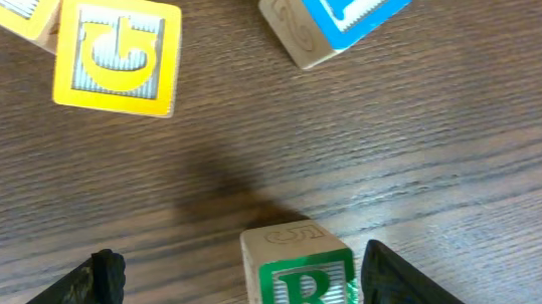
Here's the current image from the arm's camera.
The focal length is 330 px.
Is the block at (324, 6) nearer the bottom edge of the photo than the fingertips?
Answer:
no
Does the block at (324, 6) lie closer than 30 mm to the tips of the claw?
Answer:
no
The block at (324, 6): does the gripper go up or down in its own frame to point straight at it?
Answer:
up
